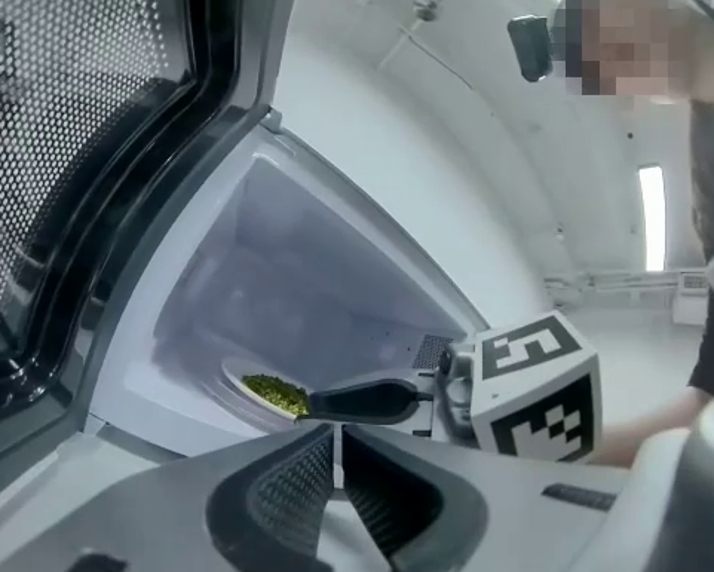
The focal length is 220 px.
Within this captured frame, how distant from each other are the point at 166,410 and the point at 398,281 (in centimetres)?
21.4

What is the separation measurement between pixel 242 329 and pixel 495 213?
96.49 inches

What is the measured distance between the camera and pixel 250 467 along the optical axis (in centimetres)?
5.5

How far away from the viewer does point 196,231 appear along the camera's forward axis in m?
0.12

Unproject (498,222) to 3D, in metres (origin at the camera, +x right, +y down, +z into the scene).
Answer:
(1.407, -0.658, 2.074)

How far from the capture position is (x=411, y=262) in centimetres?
20.7

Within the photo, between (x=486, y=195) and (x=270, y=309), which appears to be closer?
(x=270, y=309)

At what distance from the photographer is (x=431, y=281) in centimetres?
22.1

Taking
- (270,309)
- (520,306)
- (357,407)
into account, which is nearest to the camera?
(357,407)

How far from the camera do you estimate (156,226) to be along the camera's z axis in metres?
0.09

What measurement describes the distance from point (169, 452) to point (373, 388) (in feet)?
0.54

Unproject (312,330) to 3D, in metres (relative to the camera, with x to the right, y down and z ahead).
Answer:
(-0.085, 0.085, 0.414)

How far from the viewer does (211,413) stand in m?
0.13

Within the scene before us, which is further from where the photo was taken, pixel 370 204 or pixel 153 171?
pixel 370 204

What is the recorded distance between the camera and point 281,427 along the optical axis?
153 millimetres

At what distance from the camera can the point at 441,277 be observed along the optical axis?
0.23 metres

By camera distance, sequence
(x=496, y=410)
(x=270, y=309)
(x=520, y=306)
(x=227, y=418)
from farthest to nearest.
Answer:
(x=520, y=306) → (x=270, y=309) → (x=227, y=418) → (x=496, y=410)

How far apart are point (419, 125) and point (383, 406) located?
6.829ft

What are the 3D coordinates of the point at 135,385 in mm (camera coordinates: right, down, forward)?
(-136, 58, 92)

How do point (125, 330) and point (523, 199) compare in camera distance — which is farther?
point (523, 199)

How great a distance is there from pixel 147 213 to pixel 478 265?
6.881ft

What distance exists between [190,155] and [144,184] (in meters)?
0.03

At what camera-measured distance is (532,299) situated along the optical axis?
2.44m
